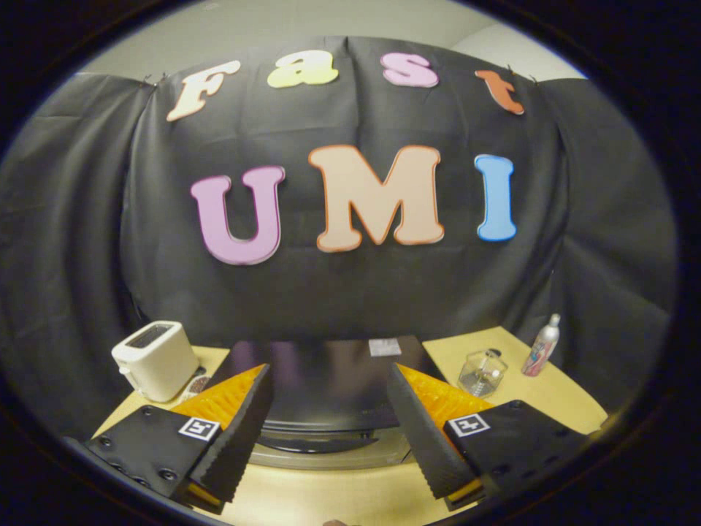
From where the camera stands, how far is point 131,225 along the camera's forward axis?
0.551m

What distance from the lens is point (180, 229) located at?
1.922 feet

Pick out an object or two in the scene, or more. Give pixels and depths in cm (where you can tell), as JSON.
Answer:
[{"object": "clear glass jar", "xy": [483, 374]}, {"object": "white pop-up toaster", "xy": [155, 360], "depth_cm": 33.6}, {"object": "upright spray bottle", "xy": [542, 346]}, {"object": "toaster oven", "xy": [328, 387], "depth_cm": 27.7}, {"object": "light wooden table", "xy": [328, 497]}]

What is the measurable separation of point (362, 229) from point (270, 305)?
1.222 ft

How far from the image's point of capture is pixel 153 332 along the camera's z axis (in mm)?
425

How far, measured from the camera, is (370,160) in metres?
0.599

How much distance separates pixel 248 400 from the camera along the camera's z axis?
0.086 meters

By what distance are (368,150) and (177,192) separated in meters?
0.580

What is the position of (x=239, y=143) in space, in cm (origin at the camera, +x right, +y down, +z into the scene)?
(-30.2, -39.1, 54.3)

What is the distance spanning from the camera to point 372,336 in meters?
0.738

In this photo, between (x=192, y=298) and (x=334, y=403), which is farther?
(x=192, y=298)

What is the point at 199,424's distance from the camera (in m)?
0.054

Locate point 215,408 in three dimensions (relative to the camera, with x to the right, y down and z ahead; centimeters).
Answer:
(-5.8, 7.3, 7.3)

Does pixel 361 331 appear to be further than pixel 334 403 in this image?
Yes

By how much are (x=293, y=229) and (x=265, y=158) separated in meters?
0.244

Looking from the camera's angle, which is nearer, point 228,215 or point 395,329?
point 228,215

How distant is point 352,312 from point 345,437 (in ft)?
1.700

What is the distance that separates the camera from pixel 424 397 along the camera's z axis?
0.093 m
